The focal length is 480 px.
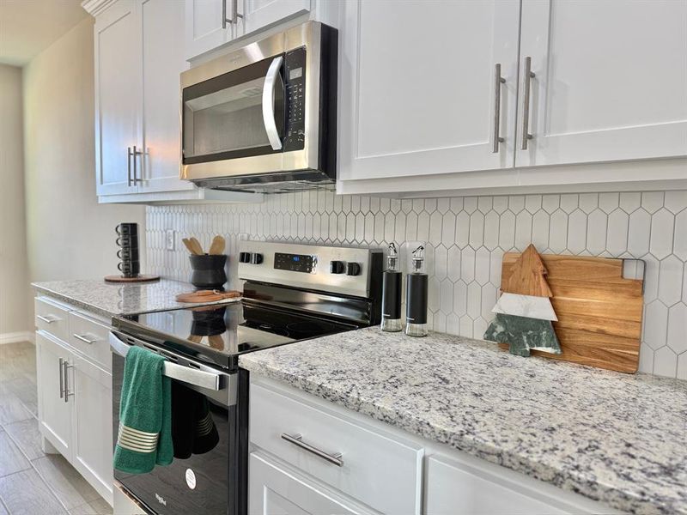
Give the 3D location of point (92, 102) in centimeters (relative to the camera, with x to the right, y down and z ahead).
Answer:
(-184, -113, 352)

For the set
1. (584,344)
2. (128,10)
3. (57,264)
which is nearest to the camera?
(584,344)

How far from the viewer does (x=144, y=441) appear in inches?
55.1

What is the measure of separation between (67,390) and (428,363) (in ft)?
5.99

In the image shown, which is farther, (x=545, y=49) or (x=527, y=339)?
(x=527, y=339)

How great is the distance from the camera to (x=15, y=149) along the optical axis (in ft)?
15.5

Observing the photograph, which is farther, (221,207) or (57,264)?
(57,264)

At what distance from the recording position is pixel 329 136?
144 cm

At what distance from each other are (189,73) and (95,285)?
50.8 inches

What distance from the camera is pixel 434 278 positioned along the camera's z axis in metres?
1.56

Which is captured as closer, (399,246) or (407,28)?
(407,28)

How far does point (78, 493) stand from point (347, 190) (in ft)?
6.45

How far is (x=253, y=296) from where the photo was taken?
6.90 feet

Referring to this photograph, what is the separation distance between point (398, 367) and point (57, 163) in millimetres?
4039

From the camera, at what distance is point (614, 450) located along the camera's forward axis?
0.73 metres

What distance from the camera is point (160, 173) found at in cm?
223

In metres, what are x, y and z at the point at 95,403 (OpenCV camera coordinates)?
(-1.02, 0.60, 1.98)

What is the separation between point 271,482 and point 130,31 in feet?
7.32

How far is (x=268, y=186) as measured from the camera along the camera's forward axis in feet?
6.30

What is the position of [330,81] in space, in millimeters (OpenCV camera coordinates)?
(-40, -522, 1429)

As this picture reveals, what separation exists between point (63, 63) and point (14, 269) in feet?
7.10

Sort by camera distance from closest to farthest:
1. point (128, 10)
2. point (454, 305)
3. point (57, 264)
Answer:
1. point (454, 305)
2. point (128, 10)
3. point (57, 264)

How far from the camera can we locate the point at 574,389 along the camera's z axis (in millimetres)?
1014
